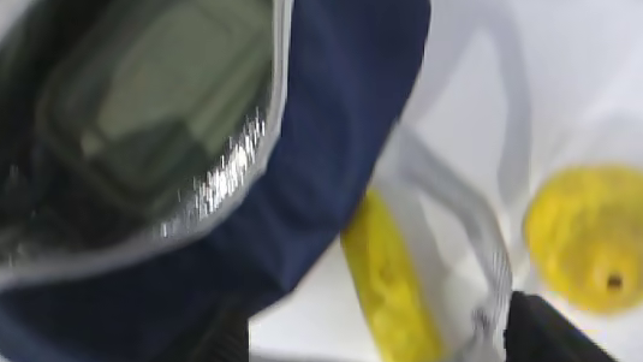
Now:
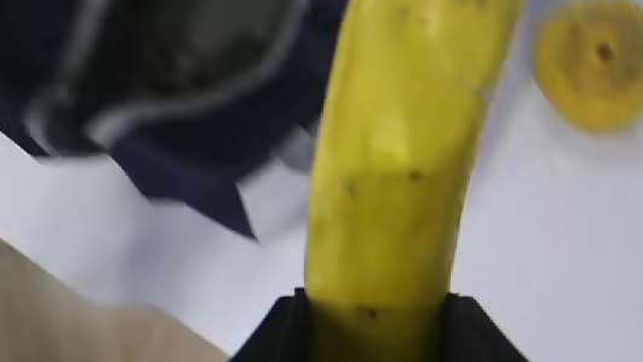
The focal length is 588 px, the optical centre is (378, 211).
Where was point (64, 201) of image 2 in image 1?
out of view
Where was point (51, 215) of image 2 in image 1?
out of view
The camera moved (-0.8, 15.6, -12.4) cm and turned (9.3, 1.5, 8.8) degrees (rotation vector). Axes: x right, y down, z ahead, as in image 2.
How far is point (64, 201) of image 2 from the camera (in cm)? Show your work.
In image 1: out of view, so can't triangulate
Estimated depth ≈ 48.0 cm
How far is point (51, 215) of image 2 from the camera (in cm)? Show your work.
In image 1: out of view, so can't triangulate
Estimated depth ≈ 48.2 cm
